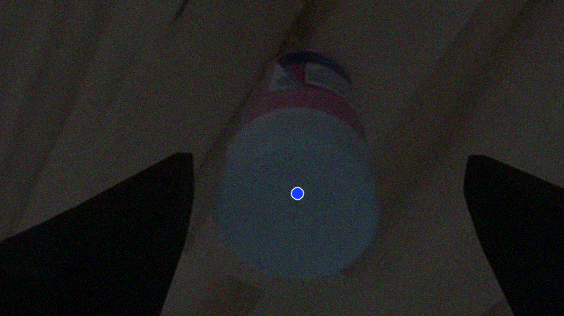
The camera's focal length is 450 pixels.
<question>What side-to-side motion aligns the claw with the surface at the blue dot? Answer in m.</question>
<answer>It's 0.010 m left.</answer>
